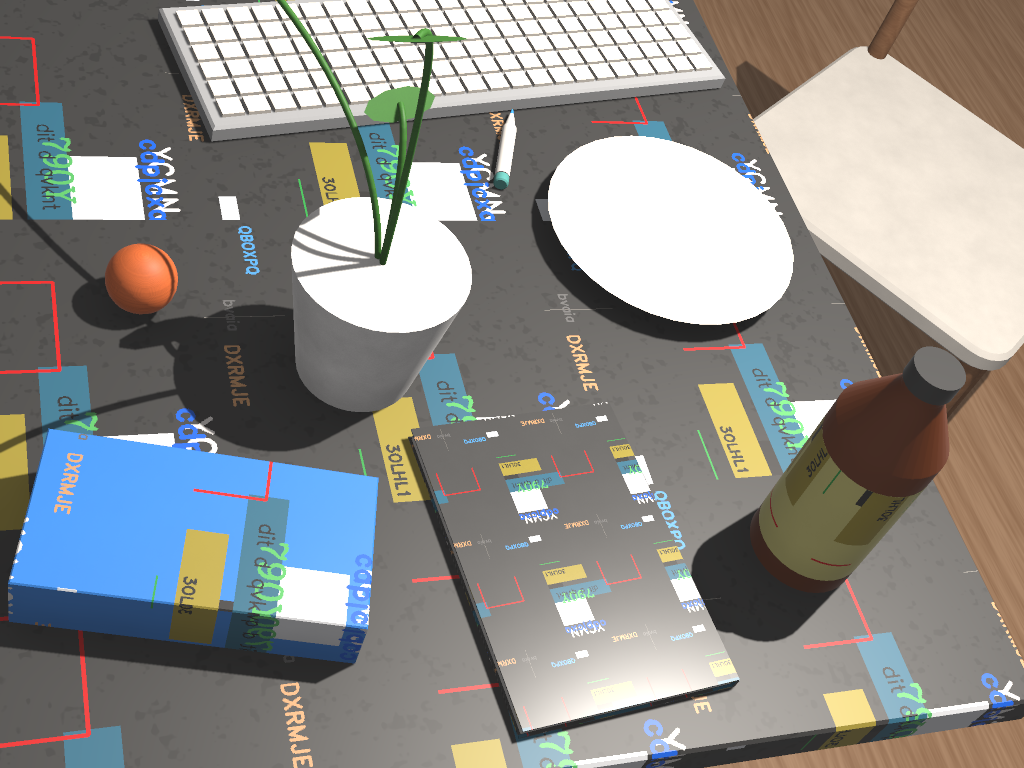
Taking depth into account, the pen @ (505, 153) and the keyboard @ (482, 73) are 8.3 cm apart.
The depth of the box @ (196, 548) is 71.9 cm.
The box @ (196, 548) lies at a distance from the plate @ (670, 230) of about 45.8 cm.
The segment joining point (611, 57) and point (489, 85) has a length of 12.0 cm.
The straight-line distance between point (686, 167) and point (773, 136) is 76.6 cm.
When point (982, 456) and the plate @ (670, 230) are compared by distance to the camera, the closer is the plate @ (670, 230).
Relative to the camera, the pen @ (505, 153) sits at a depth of 101.9 cm.
